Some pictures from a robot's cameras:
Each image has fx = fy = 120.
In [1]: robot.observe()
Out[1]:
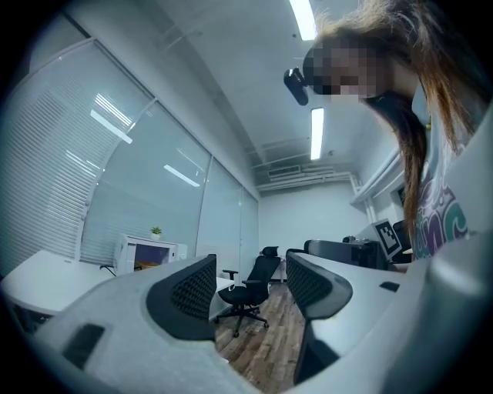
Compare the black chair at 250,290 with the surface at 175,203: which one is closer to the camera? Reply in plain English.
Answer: The surface at 175,203, it seems.
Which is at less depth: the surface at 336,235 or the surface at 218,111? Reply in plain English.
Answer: The surface at 218,111 is closer to the camera.
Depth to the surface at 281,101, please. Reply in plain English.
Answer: I'd estimate 176 cm.
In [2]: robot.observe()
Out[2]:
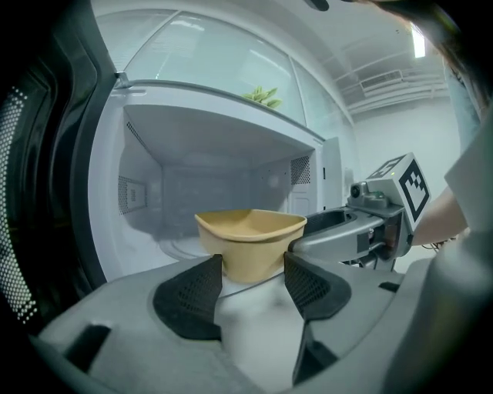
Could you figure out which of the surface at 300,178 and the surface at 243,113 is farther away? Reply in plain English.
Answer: The surface at 300,178 is more distant.
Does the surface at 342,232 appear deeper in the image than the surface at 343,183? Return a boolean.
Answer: False
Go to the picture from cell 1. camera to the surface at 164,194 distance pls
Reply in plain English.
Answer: 96 cm or so.
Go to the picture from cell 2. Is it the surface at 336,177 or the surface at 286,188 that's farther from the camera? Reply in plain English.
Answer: The surface at 286,188 is the farther one.
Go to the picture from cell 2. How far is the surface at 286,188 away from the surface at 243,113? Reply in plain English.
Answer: My estimate is 18 cm.
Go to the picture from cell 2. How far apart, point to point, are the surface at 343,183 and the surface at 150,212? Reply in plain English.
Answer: About 43 cm apart.
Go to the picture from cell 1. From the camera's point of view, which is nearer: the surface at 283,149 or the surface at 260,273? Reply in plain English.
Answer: Should be the surface at 260,273.
